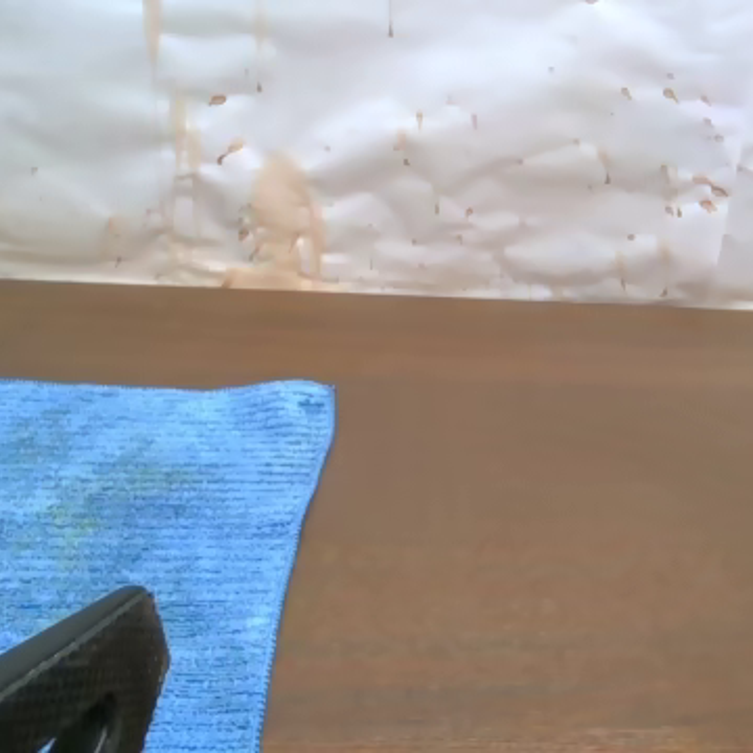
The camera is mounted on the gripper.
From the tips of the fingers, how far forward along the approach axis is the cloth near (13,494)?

Estimated 207 mm.

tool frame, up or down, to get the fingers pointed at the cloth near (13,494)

The gripper should go down.

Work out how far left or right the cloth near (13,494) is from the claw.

Something like 254 mm to the left.

